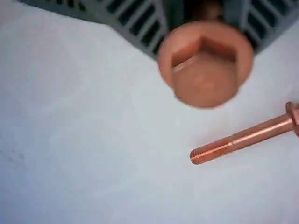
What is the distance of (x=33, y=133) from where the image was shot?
0.215 metres

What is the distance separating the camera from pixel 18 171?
0.201 metres

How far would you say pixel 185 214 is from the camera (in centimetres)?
21.9

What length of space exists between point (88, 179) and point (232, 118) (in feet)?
0.609

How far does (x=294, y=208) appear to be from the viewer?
24.6 centimetres

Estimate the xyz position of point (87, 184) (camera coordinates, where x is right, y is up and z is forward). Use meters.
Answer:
(-0.055, -0.074, 0.209)

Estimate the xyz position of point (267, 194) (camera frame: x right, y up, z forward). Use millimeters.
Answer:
(141, -99, 245)

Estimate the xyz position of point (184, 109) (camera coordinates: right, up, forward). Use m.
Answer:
(0.049, 0.000, 0.261)

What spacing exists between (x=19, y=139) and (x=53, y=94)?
2.25 inches

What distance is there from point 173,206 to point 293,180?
6.20 inches

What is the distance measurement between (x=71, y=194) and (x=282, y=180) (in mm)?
240

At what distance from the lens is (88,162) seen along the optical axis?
0.217 m

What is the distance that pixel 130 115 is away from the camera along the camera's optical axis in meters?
0.245

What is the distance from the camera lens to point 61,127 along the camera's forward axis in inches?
8.81

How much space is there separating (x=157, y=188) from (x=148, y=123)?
7.2 cm

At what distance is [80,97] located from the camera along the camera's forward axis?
0.239 m

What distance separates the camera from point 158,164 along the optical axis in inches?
9.09
